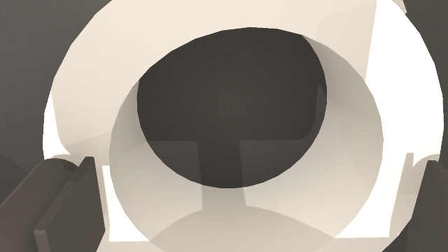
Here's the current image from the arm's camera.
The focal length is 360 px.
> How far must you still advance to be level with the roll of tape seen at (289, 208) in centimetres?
3.2
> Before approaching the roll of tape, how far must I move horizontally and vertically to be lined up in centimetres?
1.6 to the right, 2.9 down
